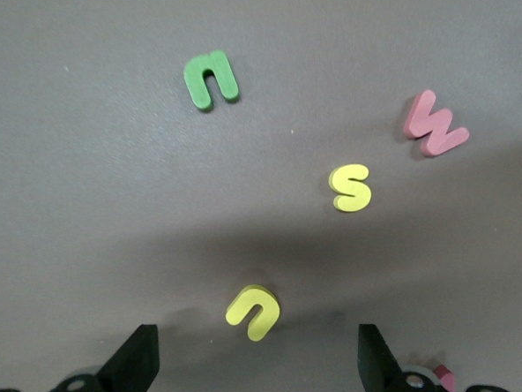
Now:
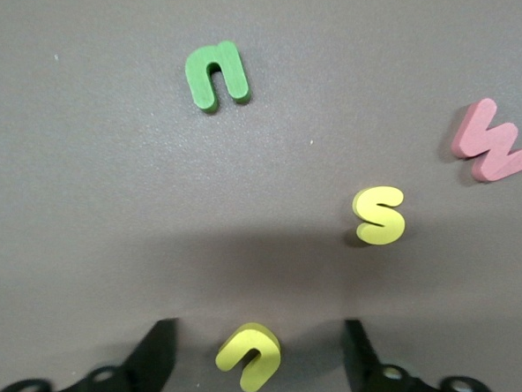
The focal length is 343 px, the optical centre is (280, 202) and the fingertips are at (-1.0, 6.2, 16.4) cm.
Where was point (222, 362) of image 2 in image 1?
[231, 317]
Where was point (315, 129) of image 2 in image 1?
[294, 121]
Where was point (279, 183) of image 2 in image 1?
[268, 167]
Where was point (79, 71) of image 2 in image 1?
[88, 80]
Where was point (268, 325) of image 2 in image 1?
[266, 285]
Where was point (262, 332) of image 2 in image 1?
[262, 290]
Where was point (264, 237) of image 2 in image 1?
[258, 212]
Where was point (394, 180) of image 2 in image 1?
[360, 159]
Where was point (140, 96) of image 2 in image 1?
[144, 100]
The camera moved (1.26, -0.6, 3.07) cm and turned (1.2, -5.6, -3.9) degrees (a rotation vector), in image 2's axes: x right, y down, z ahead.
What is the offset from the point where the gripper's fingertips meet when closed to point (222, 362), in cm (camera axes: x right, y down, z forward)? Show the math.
Same point in image 1: (231, 317)
Lens distortion: small
Corrected for the turn = (231, 317) rotated by (-1.2, 5.6, 3.9) degrees = (257, 321)
Shift in y = 321 - 362 = -41 px
Pixels from centre = 321 - 202 = 119 px
Depth = (focal length * move down - pixels from centre * move ahead) / shift = (343 * (-0.6) - 119 * 3.07) / (-41) = (-205.8 - 365.33) / (-41) = -571.13 / (-41) = 13.9 cm
Right of the camera = (x - centre x) * depth / focal length = (222 - 280) * 13.9 / 343 = -2.4 cm
Down from the camera = (y - centre y) * depth / focal length = (362 - 202) * 13.9 / 343 = 6.5 cm
Offset = (right, down, depth) - fingertips = (-2.4, 6.5, 13.9) - (-1.0, 6.2, 16.4) = (-1.4, 0.3, -2.5) cm
Would the fingertips close on that exact spot? maybe
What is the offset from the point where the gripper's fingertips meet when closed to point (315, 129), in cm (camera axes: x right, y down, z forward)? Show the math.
Same point in image 1: (294, 121)
Lens distortion: small
Corrected for the turn = (294, 121) rotated by (-1.2, 5.6, 3.9) degrees = (333, 130)
Shift in x = 333 - 315 = 18 px
Pixels from centre = 333 - 280 = 53 px
Depth = (focal length * move right - pixels from centre * move ahead) / shift = (343 * 1.26 - 53 * 3.07) / 18 = (432.18 - 162.71) / 18 = 269.47 / 18 = 15.0 cm
Right of the camera = (x - centre x) * depth / focal length = (315 - 280) * 15.0 / 343 = 1.5 cm
Down from the camera = (y - centre y) * depth / focal length = (129 - 202) * 15.0 / 343 = -3.2 cm
Offset = (right, down, depth) - fingertips = (1.5, -3.2, 15.0) - (-1.0, 6.2, 16.4) = (2.5, -9.4, -1.4) cm
Would the fingertips close on that exact spot? no
